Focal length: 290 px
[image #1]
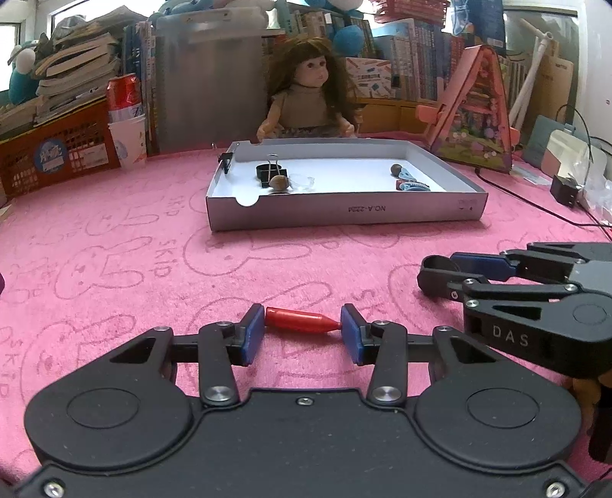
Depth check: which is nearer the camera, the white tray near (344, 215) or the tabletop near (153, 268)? the tabletop
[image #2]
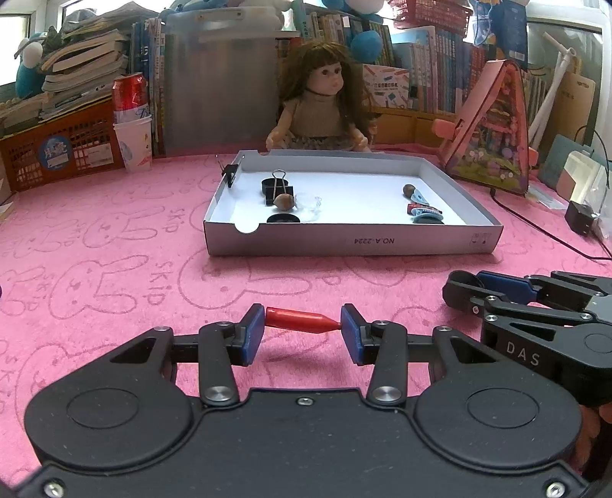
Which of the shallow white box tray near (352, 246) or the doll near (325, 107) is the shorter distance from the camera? the shallow white box tray
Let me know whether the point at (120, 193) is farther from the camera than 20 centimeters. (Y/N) Y
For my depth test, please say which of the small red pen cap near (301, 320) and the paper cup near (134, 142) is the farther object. the paper cup
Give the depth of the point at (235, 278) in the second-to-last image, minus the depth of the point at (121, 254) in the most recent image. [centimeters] -3.7 centimeters
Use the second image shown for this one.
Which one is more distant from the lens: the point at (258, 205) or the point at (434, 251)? the point at (258, 205)
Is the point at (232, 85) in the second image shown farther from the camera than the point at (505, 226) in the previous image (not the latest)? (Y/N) Y
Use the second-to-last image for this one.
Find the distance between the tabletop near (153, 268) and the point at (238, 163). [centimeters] 26.2 centimeters
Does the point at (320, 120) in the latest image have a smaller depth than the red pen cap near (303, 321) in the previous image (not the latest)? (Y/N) N
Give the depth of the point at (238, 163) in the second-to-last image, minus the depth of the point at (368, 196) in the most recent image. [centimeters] 6.3 centimeters
